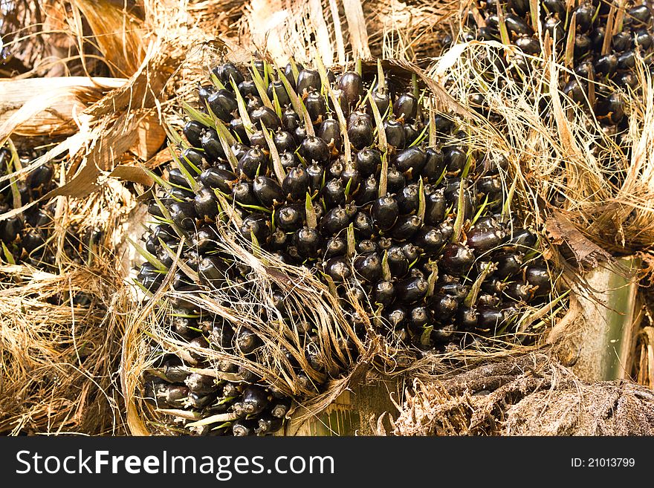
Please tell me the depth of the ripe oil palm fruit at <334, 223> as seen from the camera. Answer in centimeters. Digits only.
86.6
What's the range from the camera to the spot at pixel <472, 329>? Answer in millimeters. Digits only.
904
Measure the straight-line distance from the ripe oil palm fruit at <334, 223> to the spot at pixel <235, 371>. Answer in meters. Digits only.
0.169
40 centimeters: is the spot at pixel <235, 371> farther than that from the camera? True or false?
true
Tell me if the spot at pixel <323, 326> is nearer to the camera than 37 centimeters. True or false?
false
